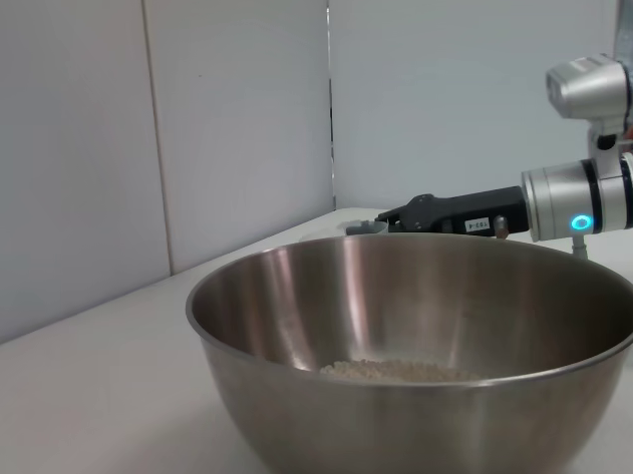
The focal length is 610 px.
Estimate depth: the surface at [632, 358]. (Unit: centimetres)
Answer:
42.2
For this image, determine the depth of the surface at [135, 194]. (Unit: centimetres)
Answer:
61.7
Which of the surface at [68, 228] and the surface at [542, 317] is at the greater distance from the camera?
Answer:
surface at [68, 228]
